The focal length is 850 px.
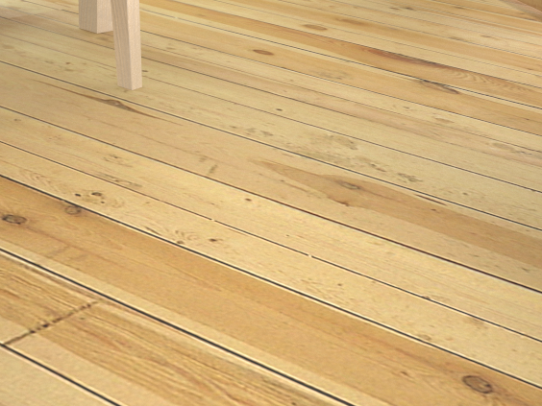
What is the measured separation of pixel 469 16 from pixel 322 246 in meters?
1.48

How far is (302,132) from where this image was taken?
4.23 ft

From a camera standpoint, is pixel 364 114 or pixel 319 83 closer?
pixel 364 114

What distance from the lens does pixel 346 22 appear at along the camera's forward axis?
2.04 metres

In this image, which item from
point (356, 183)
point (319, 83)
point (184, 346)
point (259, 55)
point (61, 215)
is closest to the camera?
point (184, 346)

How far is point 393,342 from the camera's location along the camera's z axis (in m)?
0.78

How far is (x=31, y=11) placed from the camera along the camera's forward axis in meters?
1.84

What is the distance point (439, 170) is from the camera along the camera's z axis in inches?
47.1

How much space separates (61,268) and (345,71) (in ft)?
3.01

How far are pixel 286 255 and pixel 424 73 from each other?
0.87 m

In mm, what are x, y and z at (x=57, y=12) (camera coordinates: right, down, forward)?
(-458, -407, 1852)

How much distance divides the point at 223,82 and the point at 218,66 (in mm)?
97

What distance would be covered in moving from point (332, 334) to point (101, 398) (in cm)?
22

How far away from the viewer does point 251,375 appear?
28.0 inches

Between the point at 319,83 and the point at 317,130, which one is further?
the point at 319,83

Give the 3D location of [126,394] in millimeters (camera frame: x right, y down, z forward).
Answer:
(-115, 152, 673)

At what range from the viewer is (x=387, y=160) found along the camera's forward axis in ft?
3.98

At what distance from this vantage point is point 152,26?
1822 millimetres

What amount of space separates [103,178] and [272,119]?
356mm

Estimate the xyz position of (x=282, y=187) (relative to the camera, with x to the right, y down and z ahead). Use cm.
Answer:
(1, -2, 109)

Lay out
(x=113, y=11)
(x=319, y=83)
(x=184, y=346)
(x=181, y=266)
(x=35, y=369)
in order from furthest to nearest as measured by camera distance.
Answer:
1. (x=319, y=83)
2. (x=113, y=11)
3. (x=181, y=266)
4. (x=184, y=346)
5. (x=35, y=369)

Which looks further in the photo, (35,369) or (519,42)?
(519,42)

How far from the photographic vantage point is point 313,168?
1.16 meters
